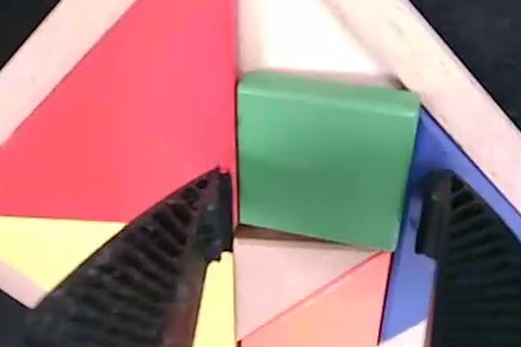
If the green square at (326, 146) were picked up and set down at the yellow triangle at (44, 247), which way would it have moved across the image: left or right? left
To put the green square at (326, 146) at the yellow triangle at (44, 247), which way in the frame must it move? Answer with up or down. down
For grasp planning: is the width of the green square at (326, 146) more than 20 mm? yes
